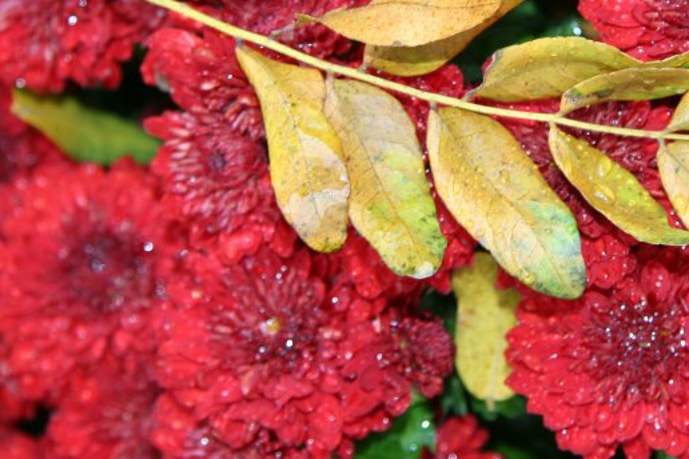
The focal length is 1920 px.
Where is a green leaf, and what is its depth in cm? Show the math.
Location: (84, 130)
Opposite edges: (12, 104), (154, 154)
Apparent span = √((154 - 12)² + (154 - 104)²) = 151 px
Real span ≈ 3.1 cm
Depth = focal length × real span / apparent span = 1920 × 3.1 / 151 = 39.4 cm
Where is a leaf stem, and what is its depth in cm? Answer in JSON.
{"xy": [263, 40], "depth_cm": 32.9}
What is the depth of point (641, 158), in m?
0.326
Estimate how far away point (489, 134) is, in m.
0.319
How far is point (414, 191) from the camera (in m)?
0.315
